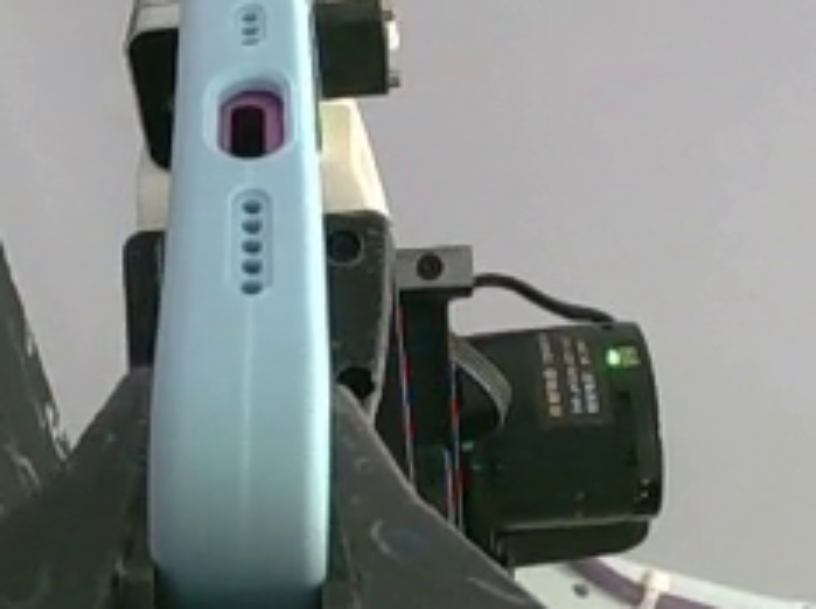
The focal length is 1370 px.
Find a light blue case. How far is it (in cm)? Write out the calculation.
Pixel: (243, 355)
Edges: (152, 507), (327, 507)
Size in the image = 327 − 152 = 175 px
Real size ≈ 1.2 cm
Distance from the camera = focal length × real size ÷ size in the image = 1370 × 1.2 ÷ 175 = 9.4 cm
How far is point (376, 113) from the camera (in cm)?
84.8
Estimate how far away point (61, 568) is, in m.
0.09
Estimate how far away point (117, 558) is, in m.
0.09
